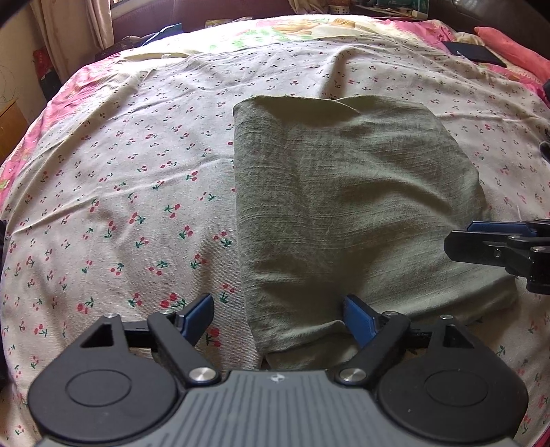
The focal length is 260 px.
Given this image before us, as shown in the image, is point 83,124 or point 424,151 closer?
point 424,151

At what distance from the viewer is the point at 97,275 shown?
0.565ft

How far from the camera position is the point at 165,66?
17.43 inches

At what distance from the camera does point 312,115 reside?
0.673 ft

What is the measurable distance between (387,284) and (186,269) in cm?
13.8

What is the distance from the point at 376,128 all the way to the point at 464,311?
0.17 metres

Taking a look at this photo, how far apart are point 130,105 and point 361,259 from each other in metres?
0.46

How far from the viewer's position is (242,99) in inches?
12.85

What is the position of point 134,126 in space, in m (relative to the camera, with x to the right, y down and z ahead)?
(-0.209, -0.164, 0.309)

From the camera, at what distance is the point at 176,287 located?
0.566ft

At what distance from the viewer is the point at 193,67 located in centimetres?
41.3

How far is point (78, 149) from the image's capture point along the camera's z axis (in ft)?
0.95

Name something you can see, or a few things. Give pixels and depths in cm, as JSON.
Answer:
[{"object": "olive-green pants", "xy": [350, 206], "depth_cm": 16.4}, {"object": "cherry-print bedsheet", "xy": [130, 192], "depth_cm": 22.3}]

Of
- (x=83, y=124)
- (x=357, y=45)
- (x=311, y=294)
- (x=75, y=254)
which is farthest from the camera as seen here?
(x=357, y=45)

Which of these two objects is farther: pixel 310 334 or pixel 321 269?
pixel 321 269

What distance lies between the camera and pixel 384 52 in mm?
429

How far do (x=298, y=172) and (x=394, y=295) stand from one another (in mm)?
104

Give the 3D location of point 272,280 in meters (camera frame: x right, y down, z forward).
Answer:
(-0.003, 0.022, 0.134)
